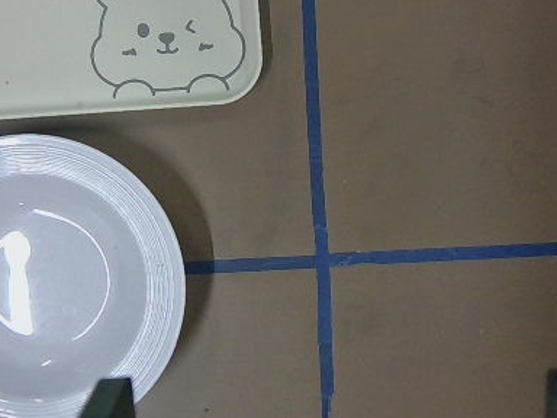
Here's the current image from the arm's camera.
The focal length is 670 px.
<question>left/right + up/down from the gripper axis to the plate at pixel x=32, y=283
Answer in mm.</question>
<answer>204 to the left, then 78 down</answer>
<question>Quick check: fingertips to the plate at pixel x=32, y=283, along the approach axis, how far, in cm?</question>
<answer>34.1</answer>
